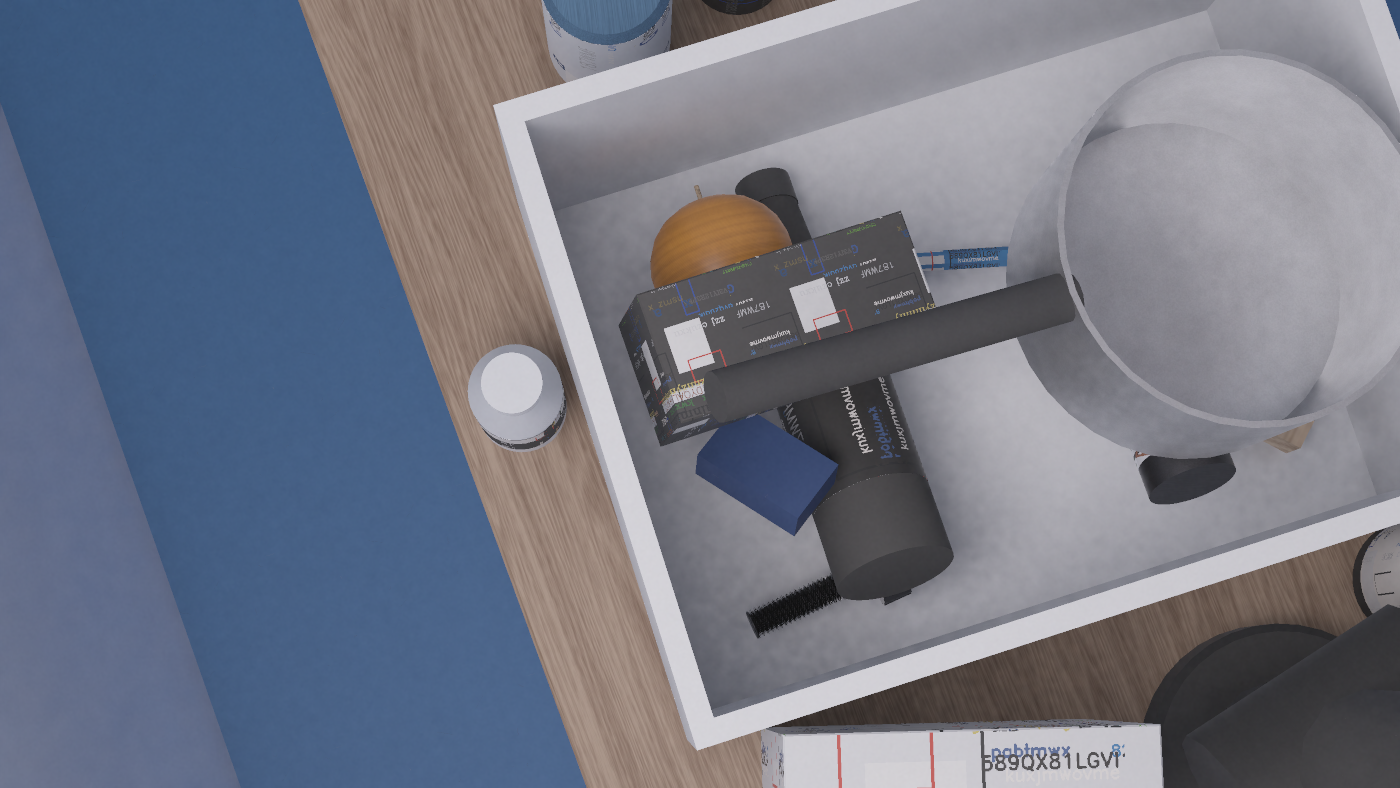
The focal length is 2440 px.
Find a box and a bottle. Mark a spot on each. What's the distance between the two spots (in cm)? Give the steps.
Box: at (765, 313), depth ≈ 112.3 cm
Bottle: at (517, 397), depth ≈ 119.2 cm
Offset in the image plane ≈ 12.5 cm
Depth offset = 119.2 − 112.3 = 6.9 cm
Total distance = √(offset in the image plane² + depth offset²) = √(12.5² + 6.9²) = 14.3 cm
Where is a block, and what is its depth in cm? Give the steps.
Location: (767, 471)
Edges: (713, 435), (819, 502)
Apparent size = √((819 − 713)² + (502 − 435)²) = 125 px
True size ≈ 6.2 cm
Distance from the camera = focal length × true size ÷ apparent size = 2440 × 6.2 ÷ 125 = 121.0 cm
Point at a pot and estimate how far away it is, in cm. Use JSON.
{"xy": [1174, 267], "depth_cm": 115.1}
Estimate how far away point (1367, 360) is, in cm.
109.3
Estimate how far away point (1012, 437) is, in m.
1.300
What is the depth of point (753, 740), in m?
1.280
